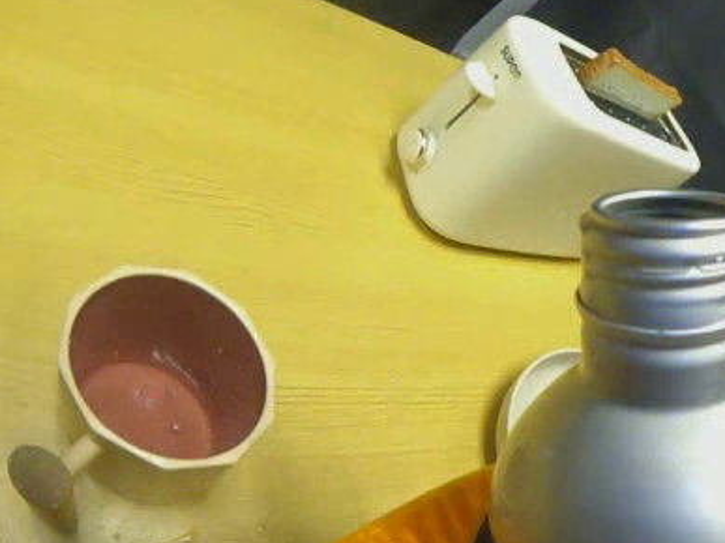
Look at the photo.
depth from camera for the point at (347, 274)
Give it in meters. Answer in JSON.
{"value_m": 0.427}
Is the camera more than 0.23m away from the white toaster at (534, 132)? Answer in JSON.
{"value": true}
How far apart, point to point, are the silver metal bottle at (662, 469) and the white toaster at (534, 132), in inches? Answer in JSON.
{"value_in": 14.3}
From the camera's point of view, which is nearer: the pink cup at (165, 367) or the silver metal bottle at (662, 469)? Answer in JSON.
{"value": "silver metal bottle"}
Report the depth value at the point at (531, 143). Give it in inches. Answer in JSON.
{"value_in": 16.2}
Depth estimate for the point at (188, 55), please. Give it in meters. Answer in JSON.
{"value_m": 0.500}
